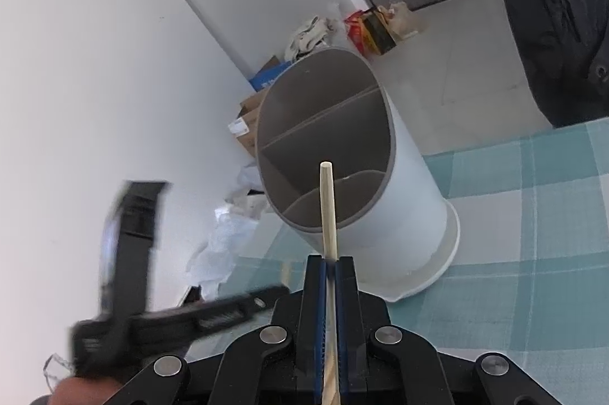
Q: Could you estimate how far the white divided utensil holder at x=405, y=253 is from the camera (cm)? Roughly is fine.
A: ~23 centimeters
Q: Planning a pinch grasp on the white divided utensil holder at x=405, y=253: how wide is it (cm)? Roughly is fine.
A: ~10 centimeters
